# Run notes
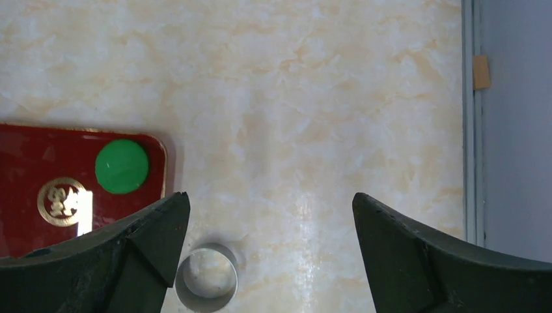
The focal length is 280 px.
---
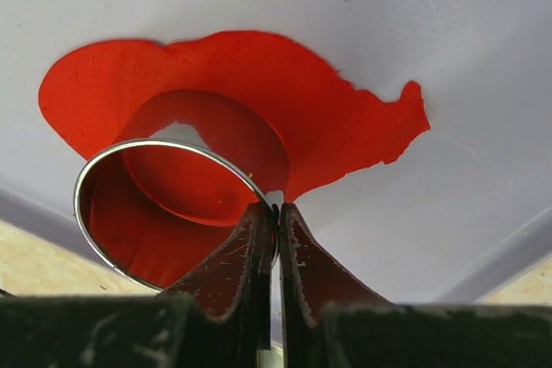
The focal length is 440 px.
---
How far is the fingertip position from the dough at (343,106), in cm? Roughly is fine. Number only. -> 4
